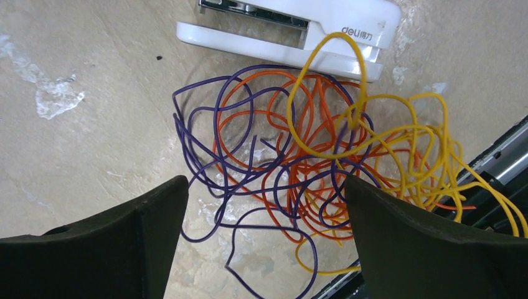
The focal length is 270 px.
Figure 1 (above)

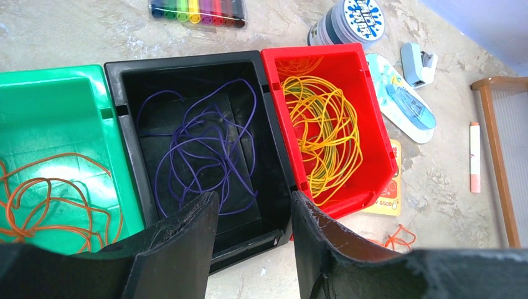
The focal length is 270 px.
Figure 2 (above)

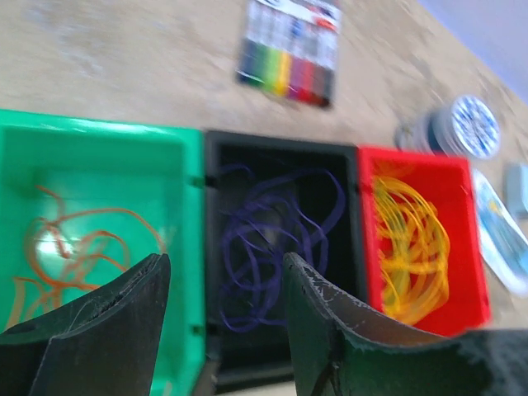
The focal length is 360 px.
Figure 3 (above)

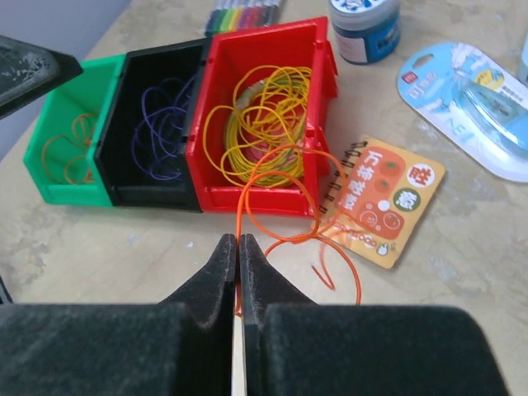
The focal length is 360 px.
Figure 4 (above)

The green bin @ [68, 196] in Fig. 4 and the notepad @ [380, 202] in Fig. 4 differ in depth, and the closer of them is the notepad.
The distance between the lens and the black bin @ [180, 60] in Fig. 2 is 20.2 centimeters.
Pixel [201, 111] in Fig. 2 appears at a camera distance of 27.5 centimeters.
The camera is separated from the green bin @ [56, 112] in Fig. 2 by 20.9 centimeters.
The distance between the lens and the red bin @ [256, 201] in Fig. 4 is 33.7 centimeters.
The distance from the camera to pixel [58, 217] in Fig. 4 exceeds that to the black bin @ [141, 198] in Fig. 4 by 9.6 centimeters.
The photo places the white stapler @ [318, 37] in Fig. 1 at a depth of 12.6 centimeters.
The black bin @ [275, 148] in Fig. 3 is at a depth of 24.6 centimeters.
